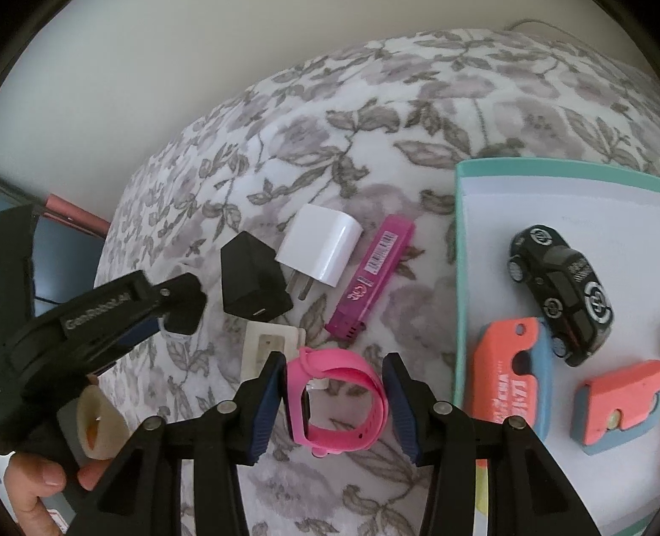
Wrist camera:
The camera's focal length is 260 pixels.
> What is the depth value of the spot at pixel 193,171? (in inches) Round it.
It's 13 inches away.
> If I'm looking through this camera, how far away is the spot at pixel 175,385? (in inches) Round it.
It's roughly 9 inches from the lens.
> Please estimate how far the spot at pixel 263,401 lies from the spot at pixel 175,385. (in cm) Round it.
~22 centimeters
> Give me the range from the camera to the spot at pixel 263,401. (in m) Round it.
Close to 0.08 meters.
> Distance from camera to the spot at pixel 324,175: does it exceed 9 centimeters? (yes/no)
yes
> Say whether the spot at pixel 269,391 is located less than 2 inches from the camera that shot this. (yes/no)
no
